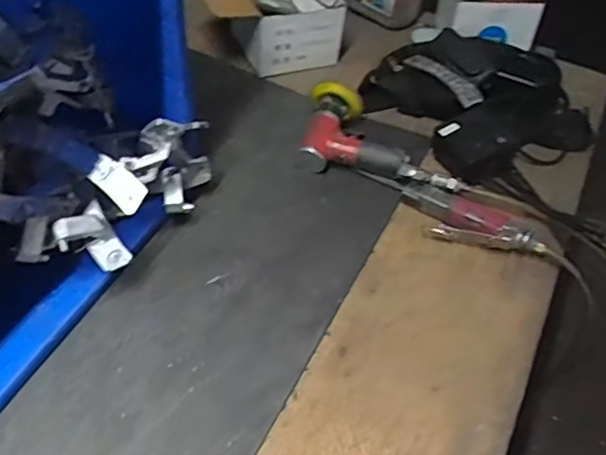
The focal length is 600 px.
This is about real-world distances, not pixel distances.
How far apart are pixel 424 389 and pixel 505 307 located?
0.456ft

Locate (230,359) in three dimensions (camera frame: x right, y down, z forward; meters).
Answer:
(-0.070, 0.128, 0.579)

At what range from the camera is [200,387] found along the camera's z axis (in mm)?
560

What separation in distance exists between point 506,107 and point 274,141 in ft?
1.000

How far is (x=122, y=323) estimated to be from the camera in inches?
23.55

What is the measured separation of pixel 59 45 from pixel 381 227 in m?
0.392

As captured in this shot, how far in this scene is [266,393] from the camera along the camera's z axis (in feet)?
1.833

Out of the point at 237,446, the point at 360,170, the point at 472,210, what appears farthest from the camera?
the point at 360,170

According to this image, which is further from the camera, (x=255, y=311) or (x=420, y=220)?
(x=420, y=220)

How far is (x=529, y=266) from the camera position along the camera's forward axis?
0.660 metres

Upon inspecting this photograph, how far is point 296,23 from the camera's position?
0.837m

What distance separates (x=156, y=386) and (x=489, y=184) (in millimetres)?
457

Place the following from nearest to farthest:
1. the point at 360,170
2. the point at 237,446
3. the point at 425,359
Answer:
the point at 237,446 < the point at 425,359 < the point at 360,170

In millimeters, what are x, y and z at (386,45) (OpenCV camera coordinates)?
(142, -308, 1013)

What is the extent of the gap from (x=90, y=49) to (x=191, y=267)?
24.5 centimetres

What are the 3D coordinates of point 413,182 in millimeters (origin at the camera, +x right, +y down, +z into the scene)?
(133, -54, 718)

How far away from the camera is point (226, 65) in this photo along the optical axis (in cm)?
88.0

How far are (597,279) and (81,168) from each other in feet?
1.936

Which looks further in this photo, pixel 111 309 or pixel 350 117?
pixel 350 117

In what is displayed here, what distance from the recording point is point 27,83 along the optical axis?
52.6 cm

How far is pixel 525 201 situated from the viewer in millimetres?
708

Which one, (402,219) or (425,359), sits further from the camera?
(402,219)

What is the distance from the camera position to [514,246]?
661mm
